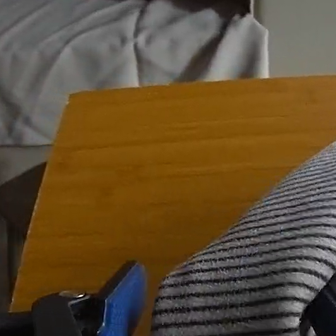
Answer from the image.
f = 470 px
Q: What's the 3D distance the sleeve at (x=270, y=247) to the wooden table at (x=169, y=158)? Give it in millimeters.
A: 169
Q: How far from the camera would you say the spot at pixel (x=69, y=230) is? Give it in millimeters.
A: 258
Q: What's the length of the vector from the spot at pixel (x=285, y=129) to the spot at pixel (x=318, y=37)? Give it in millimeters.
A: 475
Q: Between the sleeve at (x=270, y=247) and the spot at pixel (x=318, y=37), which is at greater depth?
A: spot at pixel (x=318, y=37)
